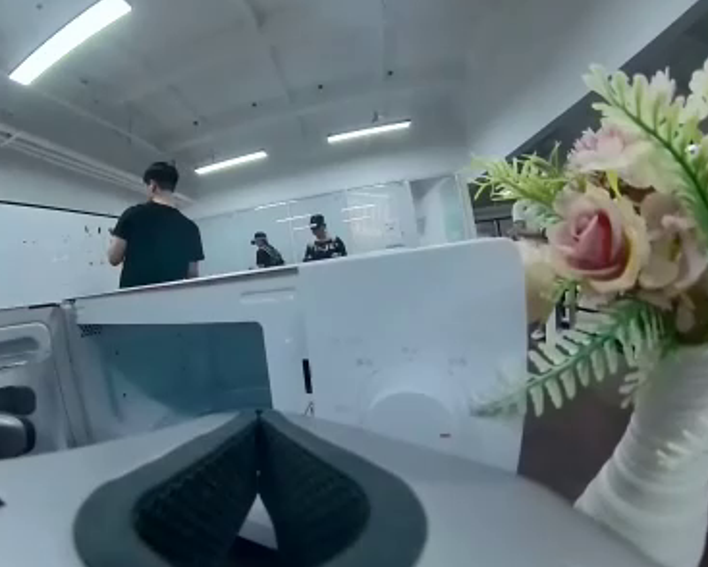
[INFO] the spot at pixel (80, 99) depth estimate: 2.30 m.
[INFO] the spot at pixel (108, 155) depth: 2.97 m.
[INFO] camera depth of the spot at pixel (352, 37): 3.15 m.
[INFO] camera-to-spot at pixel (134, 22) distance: 1.72 m.
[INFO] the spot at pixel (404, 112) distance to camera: 5.13 m.
